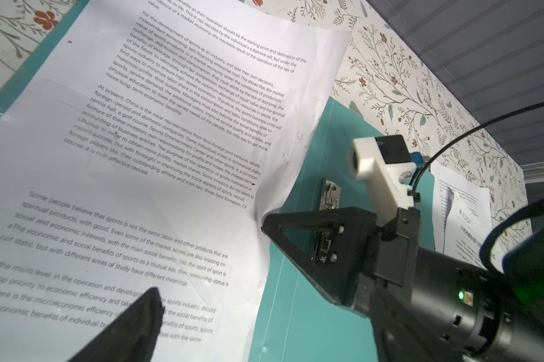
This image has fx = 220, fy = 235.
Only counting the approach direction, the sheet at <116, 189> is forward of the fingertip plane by 8 centimetres.
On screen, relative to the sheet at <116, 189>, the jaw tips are lower.
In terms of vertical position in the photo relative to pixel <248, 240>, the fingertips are further down.
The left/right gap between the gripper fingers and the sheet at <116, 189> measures 11 centimetres left.
